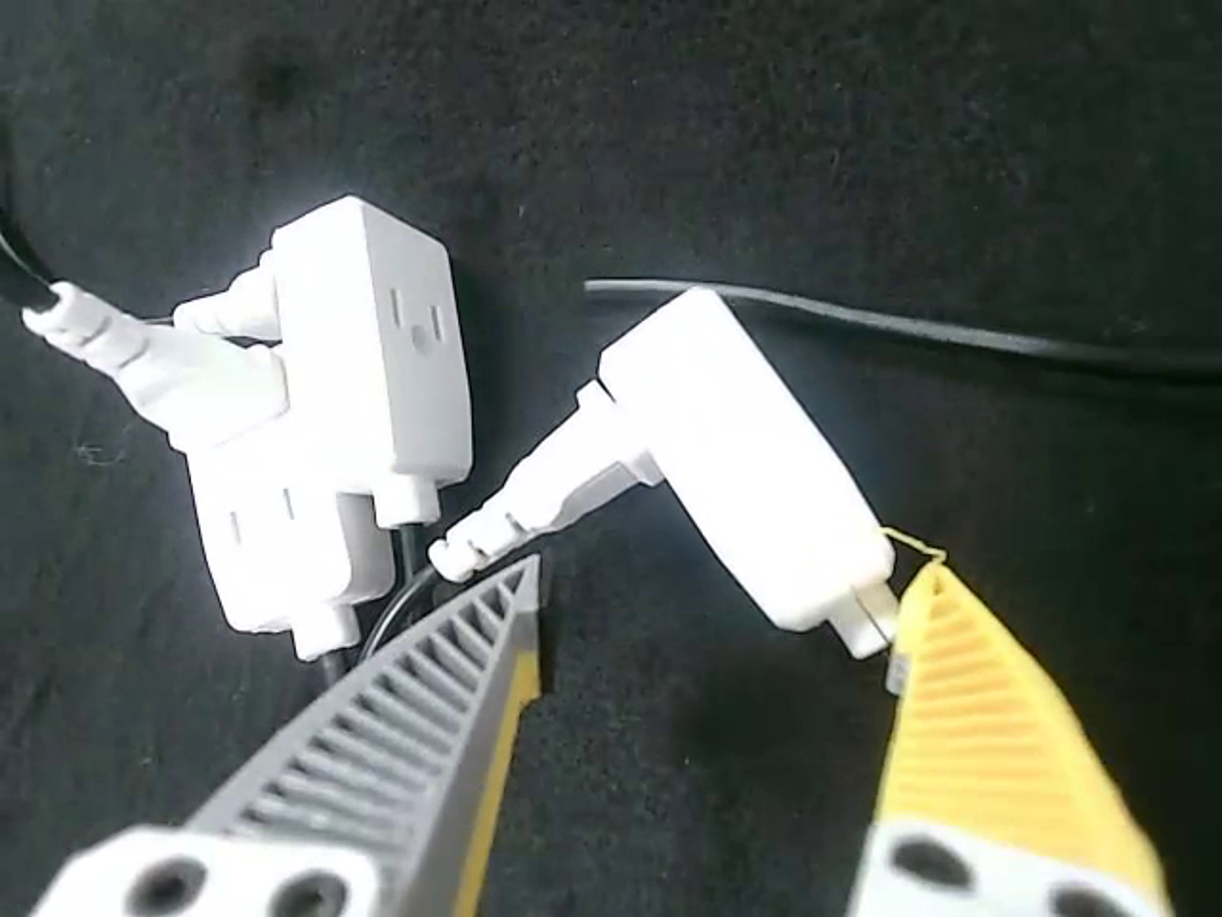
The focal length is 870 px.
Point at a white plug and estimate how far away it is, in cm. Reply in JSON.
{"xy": [325, 438], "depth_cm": 15.1}
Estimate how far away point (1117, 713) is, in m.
0.12
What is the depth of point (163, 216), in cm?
20.9
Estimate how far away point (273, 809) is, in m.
0.08
